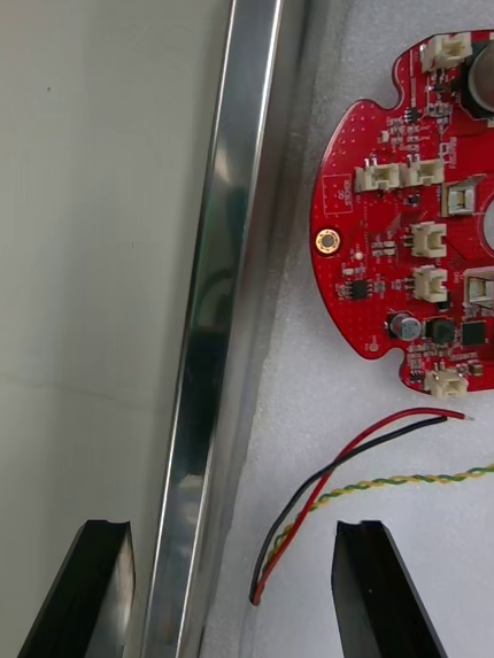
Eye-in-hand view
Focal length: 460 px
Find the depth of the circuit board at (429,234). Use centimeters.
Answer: 11.0 cm, roughly.
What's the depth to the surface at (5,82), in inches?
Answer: Somewhere near 4.9 in.
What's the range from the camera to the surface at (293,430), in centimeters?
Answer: It's 13.9 cm away.
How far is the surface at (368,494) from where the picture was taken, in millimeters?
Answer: 144 mm, roughly.
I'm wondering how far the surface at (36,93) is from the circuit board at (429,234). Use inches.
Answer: Around 4.5 in, point to point.
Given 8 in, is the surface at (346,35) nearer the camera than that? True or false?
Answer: true
